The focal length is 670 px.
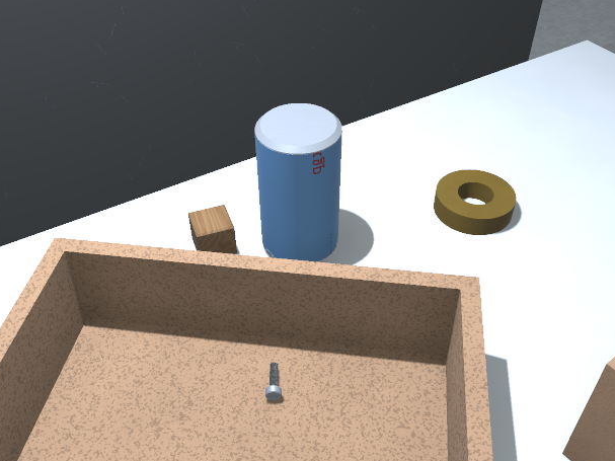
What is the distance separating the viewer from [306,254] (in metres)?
0.547

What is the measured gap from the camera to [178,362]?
484mm

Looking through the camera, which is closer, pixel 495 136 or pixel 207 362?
pixel 207 362

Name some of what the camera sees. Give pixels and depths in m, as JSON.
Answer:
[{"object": "can", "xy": [299, 180], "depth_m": 0.495}, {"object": "bolt", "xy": [274, 387], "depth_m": 0.454}]

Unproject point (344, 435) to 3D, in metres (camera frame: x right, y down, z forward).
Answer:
(0.025, 0.135, 0.440)

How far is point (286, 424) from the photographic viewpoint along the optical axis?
0.446 metres

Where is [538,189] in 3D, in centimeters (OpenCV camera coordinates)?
(21.8, -3.8, 63.4)

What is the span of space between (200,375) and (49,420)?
10.5cm

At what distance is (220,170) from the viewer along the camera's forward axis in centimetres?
65.9

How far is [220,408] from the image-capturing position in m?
0.455

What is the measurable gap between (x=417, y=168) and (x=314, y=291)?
0.248m

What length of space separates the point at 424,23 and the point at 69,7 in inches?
16.86

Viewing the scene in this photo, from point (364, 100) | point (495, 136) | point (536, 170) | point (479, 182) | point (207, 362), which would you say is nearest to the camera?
point (207, 362)

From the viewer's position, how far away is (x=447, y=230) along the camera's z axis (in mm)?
593

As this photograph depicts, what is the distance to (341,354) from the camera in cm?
48.9

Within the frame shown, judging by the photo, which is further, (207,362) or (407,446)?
(207,362)

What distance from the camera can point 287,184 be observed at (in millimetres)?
499

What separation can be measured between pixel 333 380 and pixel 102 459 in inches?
6.41
